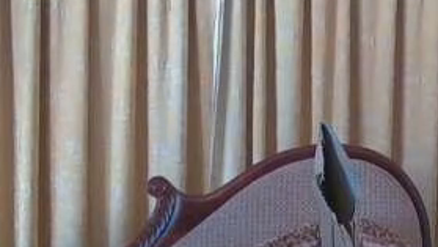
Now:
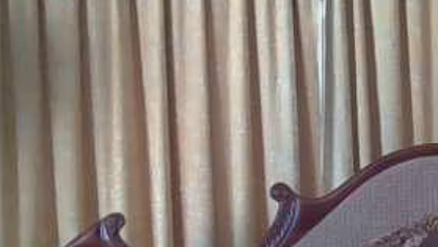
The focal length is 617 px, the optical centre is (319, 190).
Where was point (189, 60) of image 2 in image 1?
[67, 33]
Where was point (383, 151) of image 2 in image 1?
[278, 149]
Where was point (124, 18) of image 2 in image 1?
out of view
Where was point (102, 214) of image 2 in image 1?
out of view
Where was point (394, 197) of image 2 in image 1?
[285, 199]
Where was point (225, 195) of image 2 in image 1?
[100, 188]
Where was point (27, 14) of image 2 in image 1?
out of view
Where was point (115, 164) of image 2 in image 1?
out of view
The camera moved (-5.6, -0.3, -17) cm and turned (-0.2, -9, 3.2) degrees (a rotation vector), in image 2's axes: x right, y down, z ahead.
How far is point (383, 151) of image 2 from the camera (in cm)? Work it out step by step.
Match in image 1: (278, 149)
Lens distortion: small
Without the rotation = (278, 149) rotated by (0.2, 9, -3.2) degrees = (373, 146)
Shift in x = 373 - 383 = -10 px
Pixels from centre = 373 - 319 = 54 px
Depth = (focal length * move right - pixels from centre * move ahead) / shift = (617 * (-5.6) - 54 * (-17)) / (-10) = (-3455.2 - (-918)) / (-10) = -2537.2 / (-10) = 253.7 cm
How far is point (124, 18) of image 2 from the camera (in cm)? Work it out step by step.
Match in image 1: out of view, so can't triangulate
Estimated depth ≈ 253.9 cm
